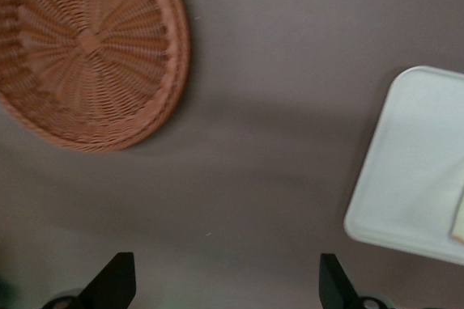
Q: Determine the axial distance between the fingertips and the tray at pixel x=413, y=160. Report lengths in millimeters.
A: approx. 282 mm
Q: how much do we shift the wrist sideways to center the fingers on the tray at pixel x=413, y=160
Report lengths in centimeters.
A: right by 24.1 cm
